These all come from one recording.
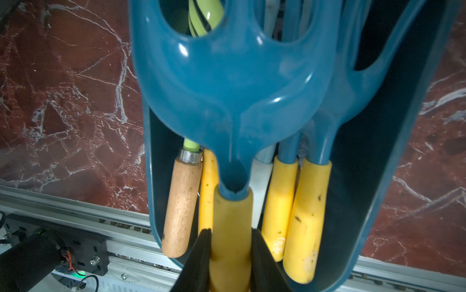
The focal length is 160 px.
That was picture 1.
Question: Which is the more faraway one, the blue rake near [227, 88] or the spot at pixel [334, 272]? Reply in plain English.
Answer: It would be the spot at pixel [334, 272].

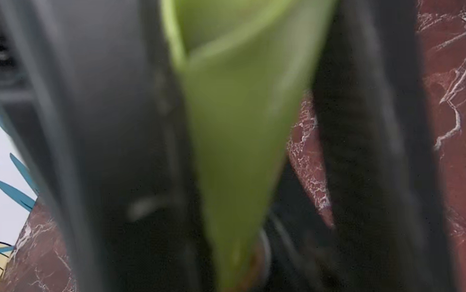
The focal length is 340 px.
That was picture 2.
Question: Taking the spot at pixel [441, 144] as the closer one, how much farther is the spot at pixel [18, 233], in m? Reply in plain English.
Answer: It's 0.291 m deeper.

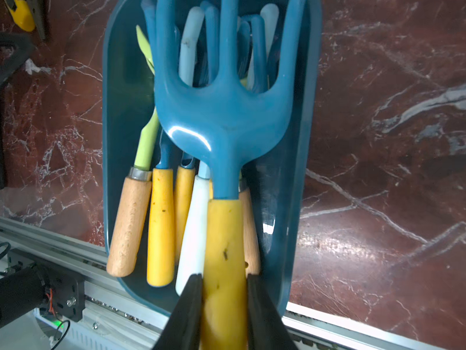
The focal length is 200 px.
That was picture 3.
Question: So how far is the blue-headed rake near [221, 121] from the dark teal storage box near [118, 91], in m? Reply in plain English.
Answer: ~0.131 m

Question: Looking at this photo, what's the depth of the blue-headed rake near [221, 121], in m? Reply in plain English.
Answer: Maybe 0.092 m.

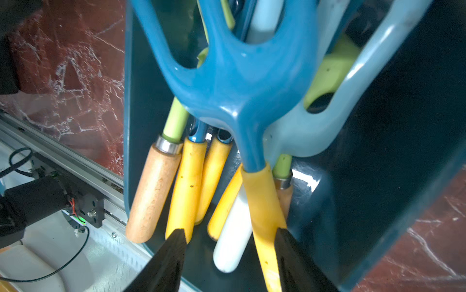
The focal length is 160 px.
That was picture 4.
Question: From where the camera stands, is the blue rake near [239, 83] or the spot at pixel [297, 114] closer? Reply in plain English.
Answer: It looks like the blue rake near [239, 83] is nearer.

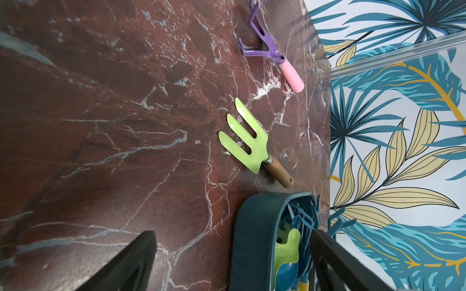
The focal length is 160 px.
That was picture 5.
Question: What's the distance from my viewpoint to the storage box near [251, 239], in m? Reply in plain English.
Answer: I'd estimate 0.184 m.

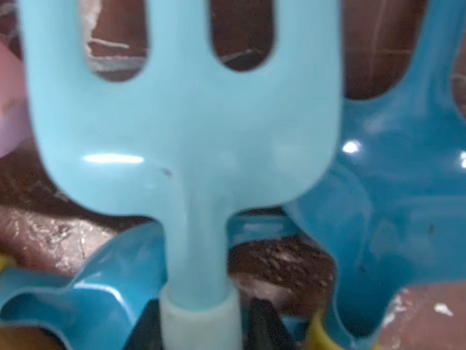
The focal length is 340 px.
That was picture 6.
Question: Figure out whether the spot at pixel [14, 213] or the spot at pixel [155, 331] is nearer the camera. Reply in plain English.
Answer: That would be the spot at pixel [155, 331].

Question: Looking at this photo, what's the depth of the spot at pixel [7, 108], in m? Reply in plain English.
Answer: Around 0.075 m.

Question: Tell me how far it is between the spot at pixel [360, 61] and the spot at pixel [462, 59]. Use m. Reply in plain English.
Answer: 0.025 m

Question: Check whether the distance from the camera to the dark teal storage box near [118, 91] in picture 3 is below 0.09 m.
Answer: No

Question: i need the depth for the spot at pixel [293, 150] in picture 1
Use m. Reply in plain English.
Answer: About 0.117 m.

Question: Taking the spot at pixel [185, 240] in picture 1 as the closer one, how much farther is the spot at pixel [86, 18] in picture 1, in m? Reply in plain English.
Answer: My estimate is 0.037 m.

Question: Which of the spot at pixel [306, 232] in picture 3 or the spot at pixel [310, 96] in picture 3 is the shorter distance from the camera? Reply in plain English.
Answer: The spot at pixel [310, 96] in picture 3 is in front.

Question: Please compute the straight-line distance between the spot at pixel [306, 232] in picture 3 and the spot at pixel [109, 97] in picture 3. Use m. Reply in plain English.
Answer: roughly 0.207 m

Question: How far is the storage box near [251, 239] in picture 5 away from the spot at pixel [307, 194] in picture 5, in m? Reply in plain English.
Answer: Around 0.111 m, point to point.

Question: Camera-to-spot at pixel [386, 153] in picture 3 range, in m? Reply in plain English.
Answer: 0.161 m.

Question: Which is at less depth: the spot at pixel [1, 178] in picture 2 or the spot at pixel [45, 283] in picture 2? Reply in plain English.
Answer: Closer: the spot at pixel [45, 283] in picture 2

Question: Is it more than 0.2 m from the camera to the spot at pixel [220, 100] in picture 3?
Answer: No

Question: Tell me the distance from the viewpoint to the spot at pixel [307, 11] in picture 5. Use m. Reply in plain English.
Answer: It's about 0.472 m away.

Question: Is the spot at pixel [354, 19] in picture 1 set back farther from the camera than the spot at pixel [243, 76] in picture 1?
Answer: Yes

